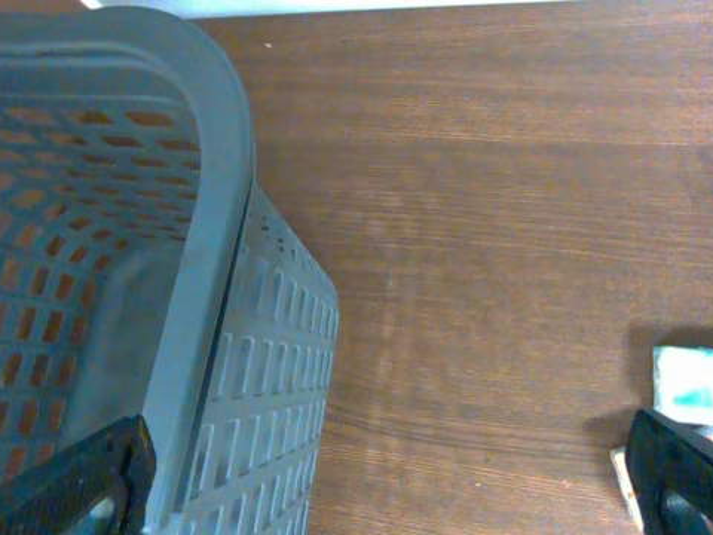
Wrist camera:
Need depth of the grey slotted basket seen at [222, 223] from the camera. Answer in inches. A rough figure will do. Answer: About 6in
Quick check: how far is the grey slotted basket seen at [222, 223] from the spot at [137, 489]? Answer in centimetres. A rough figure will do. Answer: About 8cm
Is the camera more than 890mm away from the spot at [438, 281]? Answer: No
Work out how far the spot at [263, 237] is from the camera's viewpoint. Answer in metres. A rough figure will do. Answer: About 0.22m
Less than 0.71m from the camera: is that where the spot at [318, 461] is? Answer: Yes
